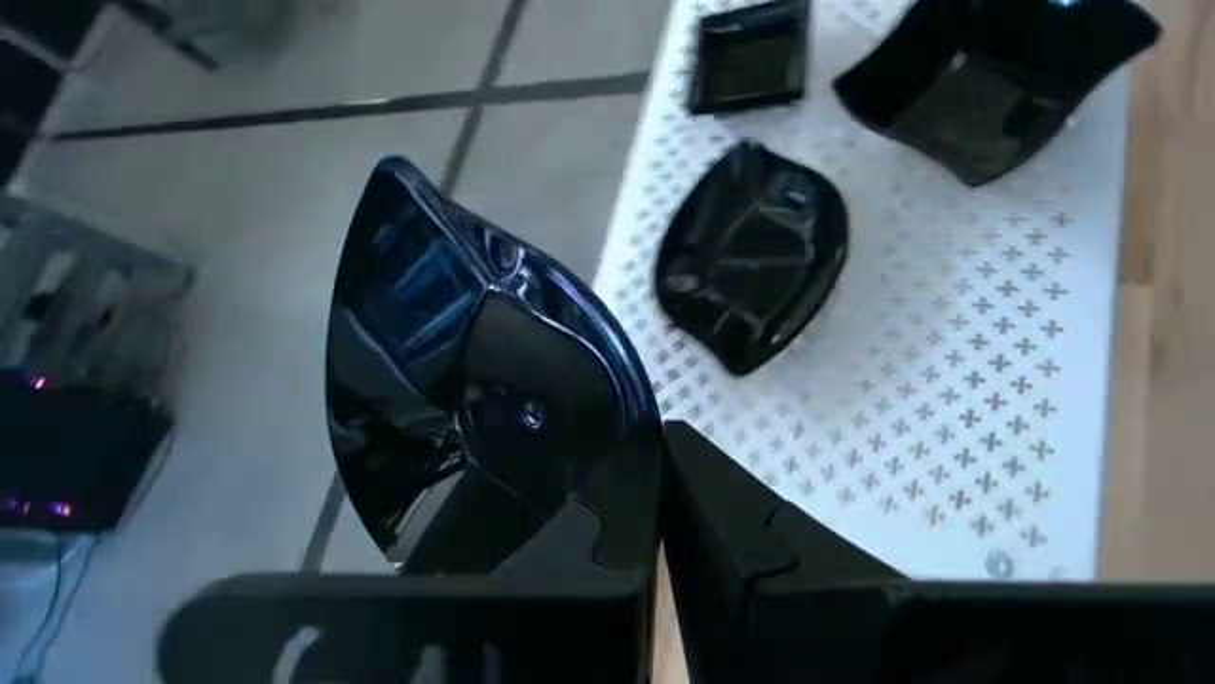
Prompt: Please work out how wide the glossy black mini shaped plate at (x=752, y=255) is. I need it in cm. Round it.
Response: 9 cm

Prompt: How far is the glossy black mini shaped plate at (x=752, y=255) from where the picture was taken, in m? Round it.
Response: 0.29 m

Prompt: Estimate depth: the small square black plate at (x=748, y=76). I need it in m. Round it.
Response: 0.33 m

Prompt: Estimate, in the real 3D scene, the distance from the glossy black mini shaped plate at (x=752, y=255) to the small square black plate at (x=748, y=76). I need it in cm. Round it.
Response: 11 cm

